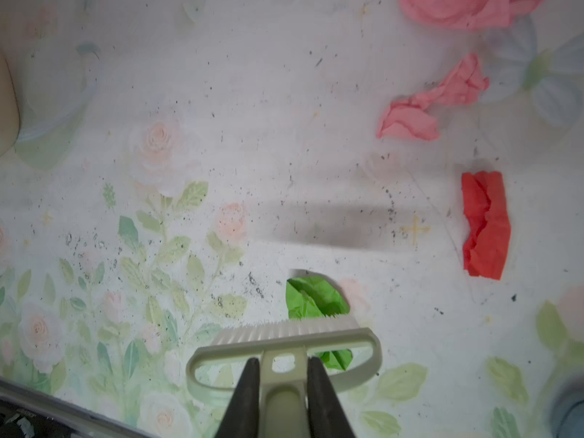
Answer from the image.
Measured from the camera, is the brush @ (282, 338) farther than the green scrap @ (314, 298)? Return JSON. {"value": false}
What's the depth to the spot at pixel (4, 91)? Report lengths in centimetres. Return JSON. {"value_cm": 39.3}
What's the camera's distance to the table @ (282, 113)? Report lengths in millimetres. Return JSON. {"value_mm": 279}
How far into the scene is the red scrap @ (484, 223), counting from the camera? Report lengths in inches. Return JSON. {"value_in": 8.4}
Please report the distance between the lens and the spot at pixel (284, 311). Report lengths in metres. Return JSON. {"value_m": 0.272}
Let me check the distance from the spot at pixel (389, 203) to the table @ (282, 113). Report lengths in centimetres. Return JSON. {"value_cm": 14.7}
